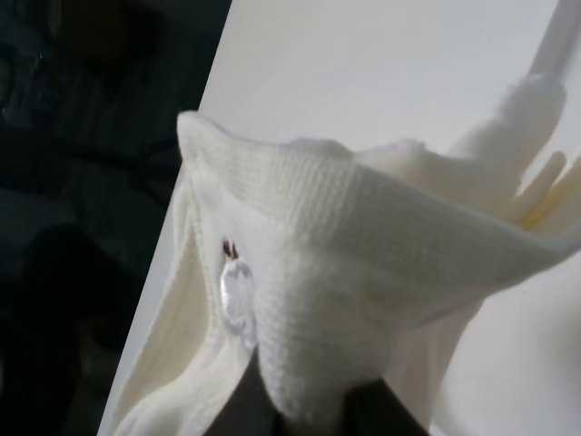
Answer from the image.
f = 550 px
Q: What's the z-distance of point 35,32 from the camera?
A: Looks like 194.3 cm.
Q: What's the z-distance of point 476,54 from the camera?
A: Looks like 28.8 cm.
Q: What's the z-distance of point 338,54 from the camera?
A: Looks like 38.2 cm.
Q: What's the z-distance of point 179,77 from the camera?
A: Looks like 204.2 cm.
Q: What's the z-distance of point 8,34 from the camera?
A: Looks like 191.6 cm.
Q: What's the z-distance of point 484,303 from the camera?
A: Looks like 26.1 cm.
